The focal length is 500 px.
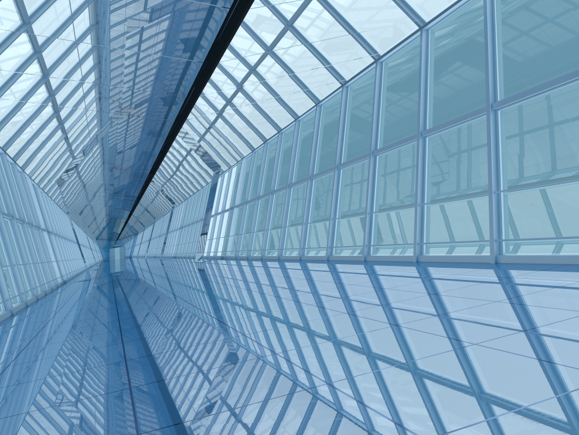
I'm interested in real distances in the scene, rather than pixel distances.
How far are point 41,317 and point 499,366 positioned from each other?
835 centimetres

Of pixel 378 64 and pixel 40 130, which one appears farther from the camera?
pixel 40 130

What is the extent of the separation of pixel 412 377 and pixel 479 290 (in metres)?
2.67

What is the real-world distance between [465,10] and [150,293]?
48476 millimetres

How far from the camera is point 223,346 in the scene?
15.1 ft

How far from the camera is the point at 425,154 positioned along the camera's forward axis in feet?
31.3

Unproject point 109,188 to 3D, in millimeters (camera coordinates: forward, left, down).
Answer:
(24218, 8551, -1346)

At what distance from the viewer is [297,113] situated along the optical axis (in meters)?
15.9

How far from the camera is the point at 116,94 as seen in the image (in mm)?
9581

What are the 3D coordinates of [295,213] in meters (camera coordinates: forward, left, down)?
(33.56, -0.40, -0.32)

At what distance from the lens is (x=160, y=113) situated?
35.3ft

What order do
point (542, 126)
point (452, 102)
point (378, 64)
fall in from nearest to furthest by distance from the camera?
1. point (378, 64)
2. point (452, 102)
3. point (542, 126)

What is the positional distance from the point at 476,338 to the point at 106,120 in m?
10.1

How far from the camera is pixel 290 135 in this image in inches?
1475

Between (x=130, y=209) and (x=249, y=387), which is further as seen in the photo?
(x=130, y=209)

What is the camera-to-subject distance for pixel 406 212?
39.2 metres

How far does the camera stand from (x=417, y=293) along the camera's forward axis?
584 cm

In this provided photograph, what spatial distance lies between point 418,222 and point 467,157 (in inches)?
1512

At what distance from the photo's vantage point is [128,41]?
6.96 metres

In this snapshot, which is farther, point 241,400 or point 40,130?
point 40,130

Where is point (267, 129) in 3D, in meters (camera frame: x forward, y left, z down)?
(17.43, 0.78, -3.00)

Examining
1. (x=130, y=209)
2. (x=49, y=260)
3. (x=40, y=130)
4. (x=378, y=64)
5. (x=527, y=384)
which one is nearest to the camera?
(x=527, y=384)

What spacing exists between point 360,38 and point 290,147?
1094 inches
